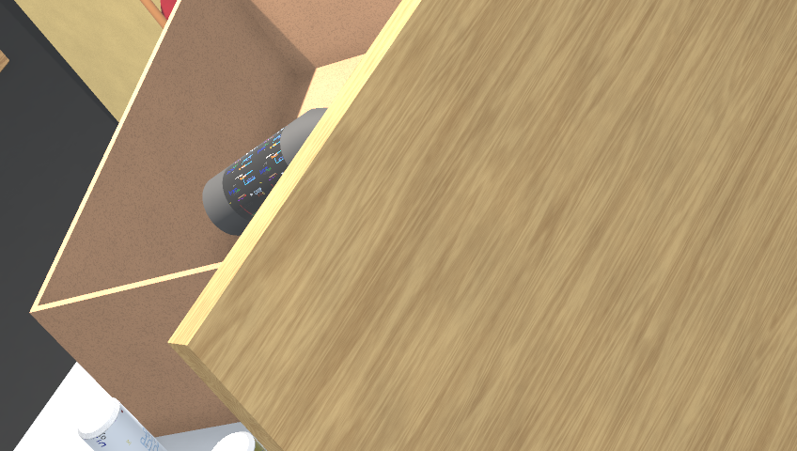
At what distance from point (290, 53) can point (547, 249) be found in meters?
1.04

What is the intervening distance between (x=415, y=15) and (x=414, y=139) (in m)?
0.09

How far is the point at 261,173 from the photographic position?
6.784 ft

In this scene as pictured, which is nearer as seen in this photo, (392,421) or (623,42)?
(392,421)

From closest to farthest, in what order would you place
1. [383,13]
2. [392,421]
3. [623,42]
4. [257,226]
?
[257,226], [392,421], [623,42], [383,13]

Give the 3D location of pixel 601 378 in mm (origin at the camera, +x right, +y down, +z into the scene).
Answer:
(163, 122, 1481)

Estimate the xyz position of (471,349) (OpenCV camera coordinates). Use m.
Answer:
(0.054, 0.092, 1.366)

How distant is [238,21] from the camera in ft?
7.68

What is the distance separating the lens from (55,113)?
4.53m

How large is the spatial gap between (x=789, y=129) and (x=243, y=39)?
88.6cm

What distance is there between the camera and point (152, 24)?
3.52 metres

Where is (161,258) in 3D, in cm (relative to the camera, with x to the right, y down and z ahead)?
(-27.1, 3.8, 211.9)

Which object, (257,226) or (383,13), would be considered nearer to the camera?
(257,226)

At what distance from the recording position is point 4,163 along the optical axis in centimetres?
449.0

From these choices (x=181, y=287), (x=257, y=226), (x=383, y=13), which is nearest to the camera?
(x=257, y=226)

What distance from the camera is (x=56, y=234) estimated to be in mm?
4112

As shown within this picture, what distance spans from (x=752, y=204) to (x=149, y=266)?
0.76m

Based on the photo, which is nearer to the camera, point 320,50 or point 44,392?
point 320,50

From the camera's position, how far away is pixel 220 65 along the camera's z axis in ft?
7.52

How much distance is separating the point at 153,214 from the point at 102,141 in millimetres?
2221

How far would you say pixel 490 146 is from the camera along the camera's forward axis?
137.2 centimetres

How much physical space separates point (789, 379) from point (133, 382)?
706mm

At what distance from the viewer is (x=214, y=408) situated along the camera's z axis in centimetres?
198.2
